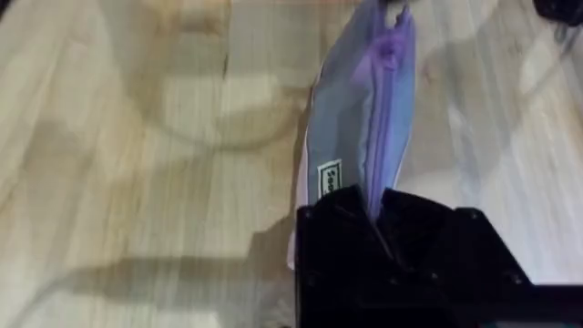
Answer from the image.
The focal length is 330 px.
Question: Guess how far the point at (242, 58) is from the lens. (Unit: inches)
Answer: Approx. 12.4 in.

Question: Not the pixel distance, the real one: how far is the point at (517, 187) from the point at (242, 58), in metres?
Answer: Approx. 0.296 m.

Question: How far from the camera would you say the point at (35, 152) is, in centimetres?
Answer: Approx. 25.0 cm.

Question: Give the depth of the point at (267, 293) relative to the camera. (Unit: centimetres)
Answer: Approx. 24.8 cm.

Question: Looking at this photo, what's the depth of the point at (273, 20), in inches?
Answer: Approx. 13.3 in.

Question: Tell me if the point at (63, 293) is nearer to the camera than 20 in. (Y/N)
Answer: Y.

